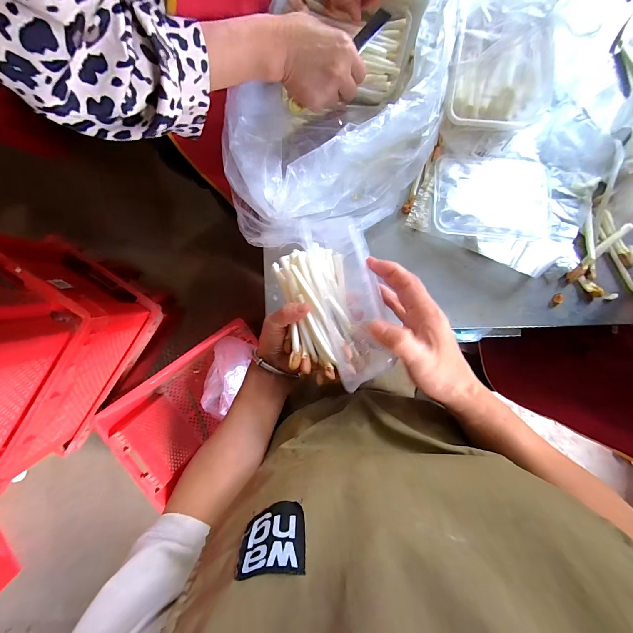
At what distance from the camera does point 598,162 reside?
0.41m

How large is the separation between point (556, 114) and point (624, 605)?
1.730ft

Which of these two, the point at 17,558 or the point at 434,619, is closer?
the point at 434,619

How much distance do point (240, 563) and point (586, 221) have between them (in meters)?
0.56

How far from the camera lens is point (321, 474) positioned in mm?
217

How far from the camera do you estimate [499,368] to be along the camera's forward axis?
769 mm

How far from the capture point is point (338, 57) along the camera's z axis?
12.64 inches

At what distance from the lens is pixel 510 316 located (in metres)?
0.46

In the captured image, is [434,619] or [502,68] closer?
[434,619]

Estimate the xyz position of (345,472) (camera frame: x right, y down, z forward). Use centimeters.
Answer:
(2.1, 11.1, 21.5)

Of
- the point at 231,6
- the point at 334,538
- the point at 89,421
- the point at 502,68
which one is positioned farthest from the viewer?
the point at 89,421

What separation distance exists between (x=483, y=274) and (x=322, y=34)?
1.185ft

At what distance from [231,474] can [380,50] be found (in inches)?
21.16

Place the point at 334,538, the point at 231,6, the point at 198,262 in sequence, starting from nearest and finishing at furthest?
the point at 334,538, the point at 231,6, the point at 198,262

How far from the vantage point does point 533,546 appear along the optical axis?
0.17m

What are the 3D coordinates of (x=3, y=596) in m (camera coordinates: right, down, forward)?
(-1.421, 1.268, 1.372)

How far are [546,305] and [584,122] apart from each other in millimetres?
258

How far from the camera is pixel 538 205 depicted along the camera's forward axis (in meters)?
0.42

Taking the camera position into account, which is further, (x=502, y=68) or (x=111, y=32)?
(x=502, y=68)

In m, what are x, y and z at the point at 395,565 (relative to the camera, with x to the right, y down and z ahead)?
(0.040, 0.126, 0.154)

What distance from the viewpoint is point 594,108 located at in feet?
1.41

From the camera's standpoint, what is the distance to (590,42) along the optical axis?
0.43m

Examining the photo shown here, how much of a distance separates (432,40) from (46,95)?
15.97 inches
